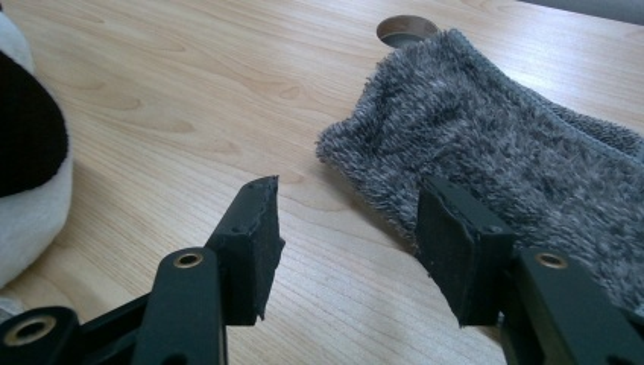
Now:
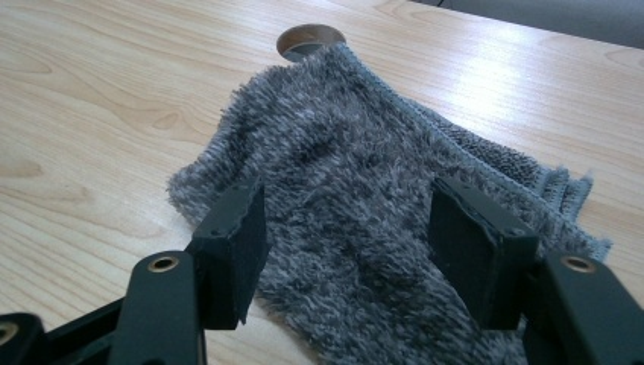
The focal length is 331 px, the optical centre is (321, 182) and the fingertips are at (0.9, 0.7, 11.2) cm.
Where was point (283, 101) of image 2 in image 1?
[418, 73]
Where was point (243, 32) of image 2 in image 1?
[345, 21]
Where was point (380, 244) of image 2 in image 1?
[506, 189]
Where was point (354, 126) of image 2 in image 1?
[476, 97]
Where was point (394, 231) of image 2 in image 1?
[517, 180]
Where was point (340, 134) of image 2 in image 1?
[466, 102]
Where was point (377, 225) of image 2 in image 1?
[502, 175]
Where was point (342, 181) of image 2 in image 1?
[471, 139]
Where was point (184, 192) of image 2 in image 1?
[339, 142]
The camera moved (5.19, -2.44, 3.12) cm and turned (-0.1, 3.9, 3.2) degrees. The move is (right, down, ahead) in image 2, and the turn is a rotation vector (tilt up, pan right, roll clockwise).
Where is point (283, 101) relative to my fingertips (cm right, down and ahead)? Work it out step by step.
In image 1: (418, 73)
Lens distortion: small
Without the rotation = (418, 73) rotated by (0.1, -3.9, -3.2) degrees = (388, 70)
Shift in x = 388 - 283 = 105 px
Pixels from centre = 388 - 321 = 67 px
Depth = (focal length * move right - pixels from centre * move ahead) / shift = (331 * 5.19 - 67 * 3.12) / 105 = (1717.89 - 209.04) / 105 = 1508.85 / 105 = 14.4 cm
Right of the camera = (x - centre x) * depth / focal length = (283 - 321) * 14.4 / 331 = -1.7 cm
Down from the camera = (y - centre y) * depth / focal length = (101 - 182) * 14.4 / 331 = -3.5 cm
Offset = (right, down, depth) - fingertips = (-1.7, -3.5, 14.4) - (0.9, 0.7, 11.2) = (-2.6, -4.2, 3.2) cm
If I closed now, would that point be between the fingertips? no
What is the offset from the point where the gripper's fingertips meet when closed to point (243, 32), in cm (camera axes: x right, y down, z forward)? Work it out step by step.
In image 1: (345, 21)
Lens distortion: small
Without the rotation = (345, 21) rotated by (0.1, -3.9, -3.2) degrees = (313, 20)
Shift in x = 313 - 243 = 70 px
Pixels from centre = 313 - 321 = -8 px
Depth = (focal length * move right - pixels from centre * move ahead) / shift = (331 * 5.19 - (-8) * 3.12) / 70 = (1717.89 - (-24.96)) / 70 = 1742.85 / 70 = 24.9 cm
Right of the camera = (x - centre x) * depth / focal length = (243 - 321) * 24.9 / 331 = -5.9 cm
Down from the camera = (y - centre y) * depth / focal length = (32 - 182) * 24.9 / 331 = -11.3 cm
Offset = (right, down, depth) - fingertips = (-5.9, -11.3, 24.9) - (0.9, 0.7, 11.2) = (-6.8, -12.0, 13.7) cm
If I closed now, would that point be between the fingertips? no
